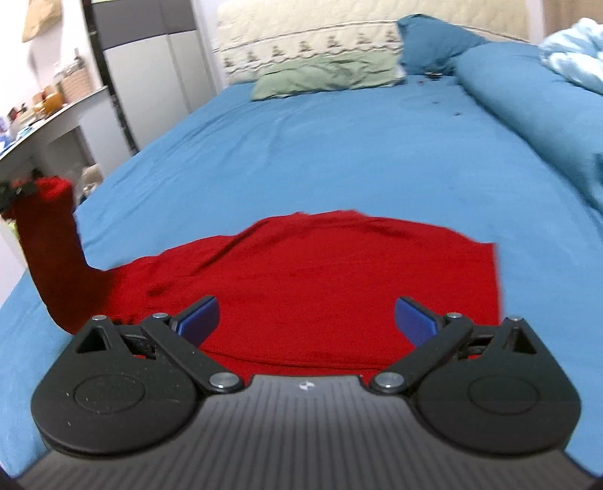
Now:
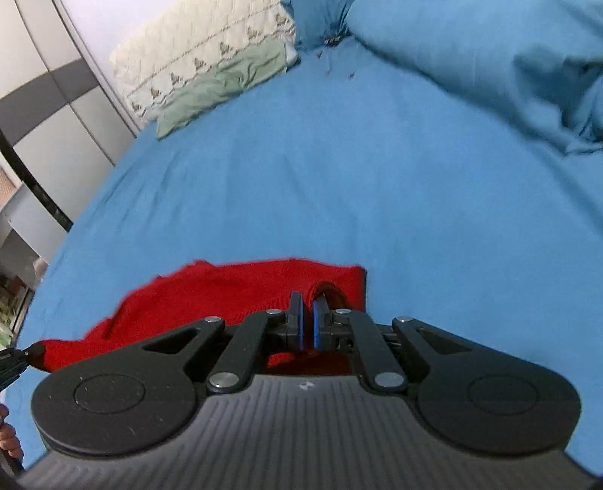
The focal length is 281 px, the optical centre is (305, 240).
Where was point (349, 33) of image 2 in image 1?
[450, 73]
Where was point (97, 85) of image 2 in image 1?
[194, 29]
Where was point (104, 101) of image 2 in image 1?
[196, 46]
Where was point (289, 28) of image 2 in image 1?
[396, 47]
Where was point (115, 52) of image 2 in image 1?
[225, 5]
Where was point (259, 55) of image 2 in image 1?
[374, 63]
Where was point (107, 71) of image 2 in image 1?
[209, 19]
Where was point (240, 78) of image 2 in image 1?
[349, 76]
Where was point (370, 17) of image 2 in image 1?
[485, 72]
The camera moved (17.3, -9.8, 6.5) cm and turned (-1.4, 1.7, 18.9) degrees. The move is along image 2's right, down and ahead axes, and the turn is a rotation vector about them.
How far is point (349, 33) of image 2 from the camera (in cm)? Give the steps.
Match in image 1: (450, 73)
Lens distortion: too large to triangulate
Depth ≈ 98.3 cm
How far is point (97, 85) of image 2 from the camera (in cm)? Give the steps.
Match in image 1: (194, 29)
Lens distortion: too large to triangulate
Depth ≈ 127.0 cm
